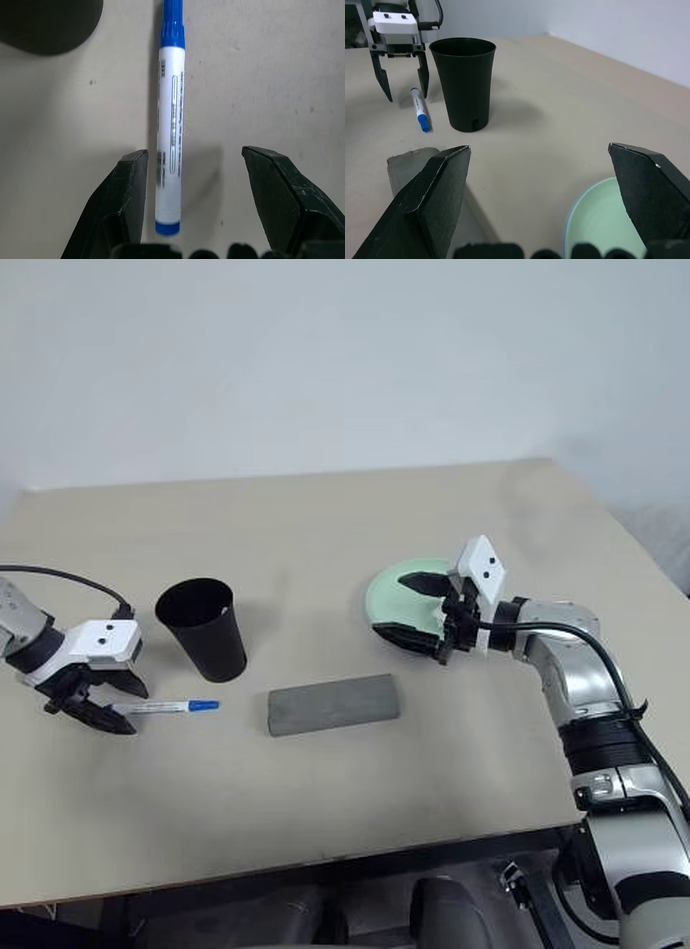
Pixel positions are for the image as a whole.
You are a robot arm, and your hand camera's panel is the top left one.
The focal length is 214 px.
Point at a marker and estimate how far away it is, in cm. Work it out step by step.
Position in the image: (171, 145)
Edges: (157, 117), (183, 118)
Size in pixels = sqrt((183 - 157)**2 + (118 - 117)**2) = 26 px
True size ~ 1.4 cm
Depth = focal length * true size / size in pixels = 214 * 1.4 / 26 = 11.5 cm
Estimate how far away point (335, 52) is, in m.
0.13
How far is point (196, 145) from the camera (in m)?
0.13
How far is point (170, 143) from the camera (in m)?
0.12
